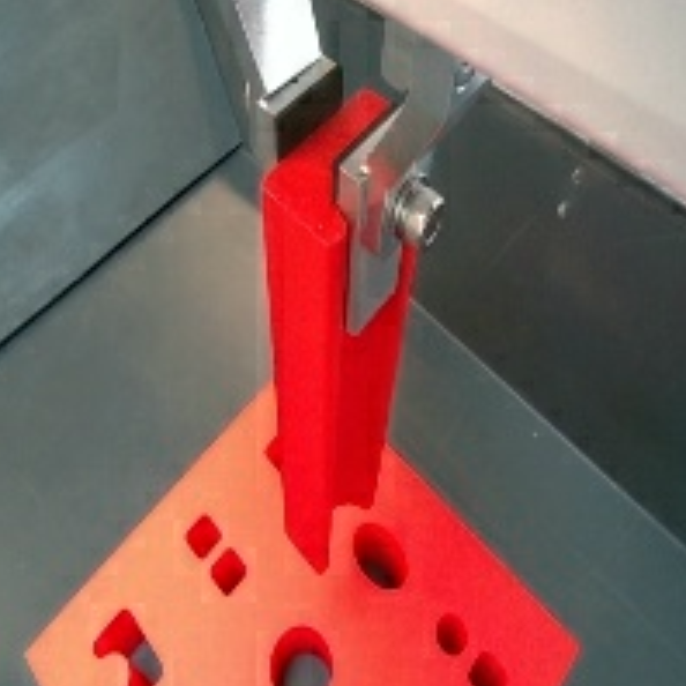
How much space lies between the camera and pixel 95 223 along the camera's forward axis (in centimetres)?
49.4

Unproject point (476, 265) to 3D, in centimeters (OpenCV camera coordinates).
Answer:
(10.2, -4.5, 42.9)

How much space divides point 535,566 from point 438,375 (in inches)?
5.19

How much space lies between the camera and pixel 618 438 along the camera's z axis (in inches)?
15.51

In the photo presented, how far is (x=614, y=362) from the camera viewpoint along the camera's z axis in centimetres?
37.9

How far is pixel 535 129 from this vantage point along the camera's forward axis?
367 mm

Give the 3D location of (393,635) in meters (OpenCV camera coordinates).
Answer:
(0.029, 0.127, 0.307)

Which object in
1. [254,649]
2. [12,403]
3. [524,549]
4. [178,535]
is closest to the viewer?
[254,649]

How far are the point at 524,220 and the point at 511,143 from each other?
41 millimetres

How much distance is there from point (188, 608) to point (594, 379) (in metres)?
0.30

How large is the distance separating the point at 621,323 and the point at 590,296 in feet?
0.08

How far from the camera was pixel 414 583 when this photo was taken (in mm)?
321

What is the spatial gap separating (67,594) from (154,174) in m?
0.30

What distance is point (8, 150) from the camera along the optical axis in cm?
45.6

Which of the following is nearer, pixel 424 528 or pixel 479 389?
pixel 424 528

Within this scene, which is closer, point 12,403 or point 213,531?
point 213,531

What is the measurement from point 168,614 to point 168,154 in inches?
13.82

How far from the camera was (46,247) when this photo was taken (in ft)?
1.55

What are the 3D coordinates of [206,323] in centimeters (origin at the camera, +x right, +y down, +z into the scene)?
(-12.1, -1.2, 47.1)

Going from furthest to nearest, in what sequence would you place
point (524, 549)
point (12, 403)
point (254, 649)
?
point (12, 403), point (524, 549), point (254, 649)

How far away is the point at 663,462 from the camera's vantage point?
1.237ft

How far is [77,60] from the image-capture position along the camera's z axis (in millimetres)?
487
